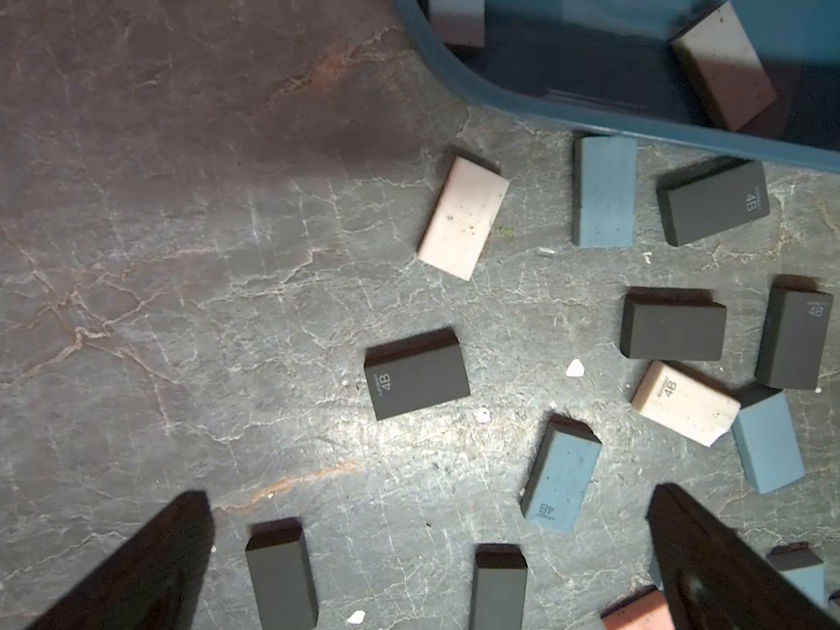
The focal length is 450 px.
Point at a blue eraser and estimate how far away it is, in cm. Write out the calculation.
Position in the image: (604, 154)
Edge pixels: (576, 191), (634, 193)
Size in the image = √((634 − 576)² + (193 − 191)²) = 58 px
Physical size ≈ 2.6 cm
Depth = focal length × physical size ÷ size in the image = 450 × 2.6 ÷ 58 = 20.2 cm
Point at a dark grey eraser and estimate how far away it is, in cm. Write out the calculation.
Position in the image: (277, 553)
Edge pixels: (252, 588), (311, 575)
Size in the image = √((311 − 252)² + (588 − 575)²) = 60 px
Physical size ≈ 2.7 cm
Depth = focal length × physical size ÷ size in the image = 450 × 2.7 ÷ 60 = 20.2 cm
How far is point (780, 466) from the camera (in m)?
0.22
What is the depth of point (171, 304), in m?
0.20
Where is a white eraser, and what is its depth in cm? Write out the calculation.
Position in the image: (471, 196)
Edge pixels: (441, 269), (483, 168)
Size in the image = √((483 − 441)² + (269 − 168)²) = 109 px
Physical size ≈ 4.4 cm
Depth = focal length × physical size ÷ size in the image = 450 × 4.4 ÷ 109 = 18.2 cm
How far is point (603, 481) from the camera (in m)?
0.22
